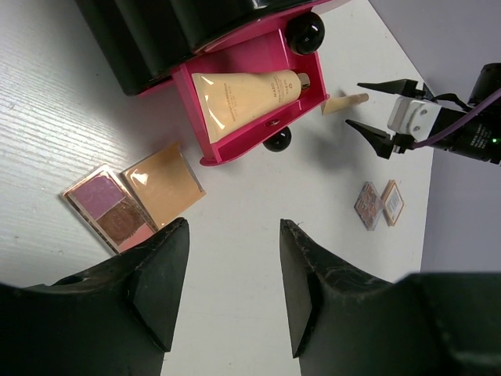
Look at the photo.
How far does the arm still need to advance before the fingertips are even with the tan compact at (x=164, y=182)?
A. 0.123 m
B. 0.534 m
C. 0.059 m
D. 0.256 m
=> A
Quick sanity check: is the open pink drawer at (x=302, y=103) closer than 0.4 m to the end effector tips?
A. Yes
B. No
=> A
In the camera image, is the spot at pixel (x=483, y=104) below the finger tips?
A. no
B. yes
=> A
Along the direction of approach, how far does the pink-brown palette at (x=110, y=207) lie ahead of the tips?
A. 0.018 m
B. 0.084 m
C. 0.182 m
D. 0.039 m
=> B
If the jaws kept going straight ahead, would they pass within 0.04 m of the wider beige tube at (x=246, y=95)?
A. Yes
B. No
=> A
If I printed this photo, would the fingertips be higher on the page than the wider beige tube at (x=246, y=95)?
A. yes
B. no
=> B
